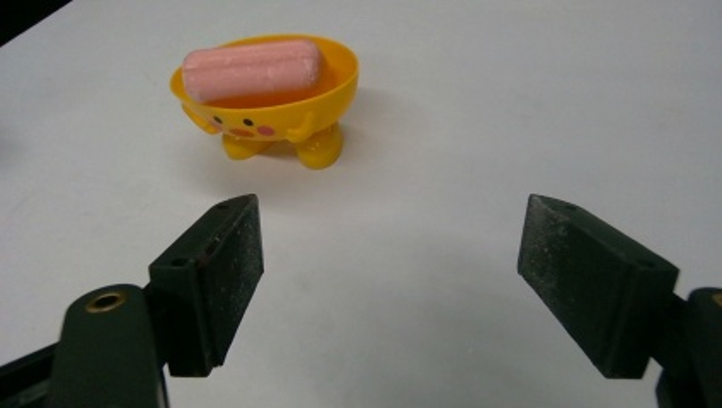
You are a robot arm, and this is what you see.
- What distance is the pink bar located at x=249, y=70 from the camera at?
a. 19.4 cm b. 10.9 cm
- a. 19.4 cm
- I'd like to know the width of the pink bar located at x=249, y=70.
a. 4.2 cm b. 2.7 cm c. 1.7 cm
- b. 2.7 cm
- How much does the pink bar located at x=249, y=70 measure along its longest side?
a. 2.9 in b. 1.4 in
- a. 2.9 in
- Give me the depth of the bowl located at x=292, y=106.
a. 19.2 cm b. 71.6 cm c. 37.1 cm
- a. 19.2 cm
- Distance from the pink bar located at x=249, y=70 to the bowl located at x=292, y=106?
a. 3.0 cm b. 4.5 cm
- a. 3.0 cm
